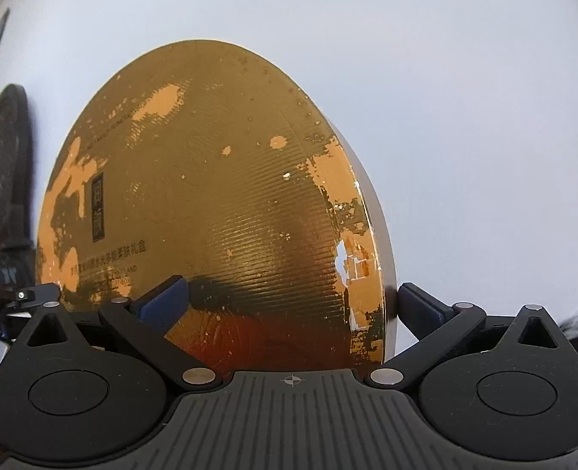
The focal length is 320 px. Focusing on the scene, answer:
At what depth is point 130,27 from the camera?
39.0 centimetres

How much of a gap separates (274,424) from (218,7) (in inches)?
18.02

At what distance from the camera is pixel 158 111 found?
14.8 centimetres

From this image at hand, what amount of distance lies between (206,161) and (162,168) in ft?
0.10

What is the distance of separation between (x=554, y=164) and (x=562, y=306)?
148 mm

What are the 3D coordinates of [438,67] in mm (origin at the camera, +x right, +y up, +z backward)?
(154, 172, -271)

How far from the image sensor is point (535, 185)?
24.5cm

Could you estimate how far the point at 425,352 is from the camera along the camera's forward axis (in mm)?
68

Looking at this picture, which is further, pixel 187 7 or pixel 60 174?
pixel 187 7

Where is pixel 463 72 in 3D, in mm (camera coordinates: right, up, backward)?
(181, 167, -264)

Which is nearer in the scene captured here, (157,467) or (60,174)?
(157,467)

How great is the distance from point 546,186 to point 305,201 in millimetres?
287

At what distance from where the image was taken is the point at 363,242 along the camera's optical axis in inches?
3.97

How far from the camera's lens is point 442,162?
271 mm

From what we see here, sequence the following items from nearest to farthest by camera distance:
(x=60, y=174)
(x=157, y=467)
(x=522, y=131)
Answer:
(x=157, y=467) → (x=60, y=174) → (x=522, y=131)

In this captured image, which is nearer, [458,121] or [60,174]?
[60,174]

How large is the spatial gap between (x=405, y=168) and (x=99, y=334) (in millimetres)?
276

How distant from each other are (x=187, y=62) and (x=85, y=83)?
17.18 inches

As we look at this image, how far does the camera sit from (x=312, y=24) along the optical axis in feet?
1.01

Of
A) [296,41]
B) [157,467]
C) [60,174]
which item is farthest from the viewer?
[296,41]

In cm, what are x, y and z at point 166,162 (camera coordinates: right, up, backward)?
(-5.9, 3.4, -14.4)

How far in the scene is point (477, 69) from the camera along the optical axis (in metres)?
0.26

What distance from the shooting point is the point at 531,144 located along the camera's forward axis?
24.6 centimetres
